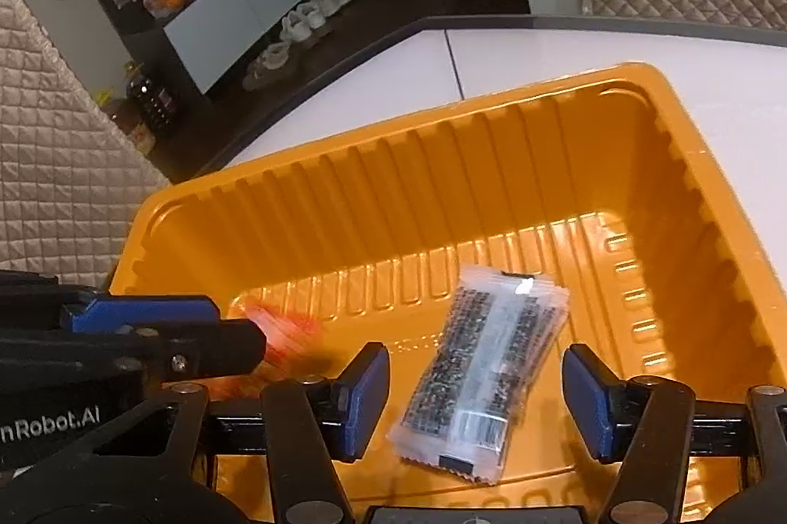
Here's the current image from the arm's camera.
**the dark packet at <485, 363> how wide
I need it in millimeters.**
approximately 40 mm

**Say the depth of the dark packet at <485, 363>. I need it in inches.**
approximately 8.0 in

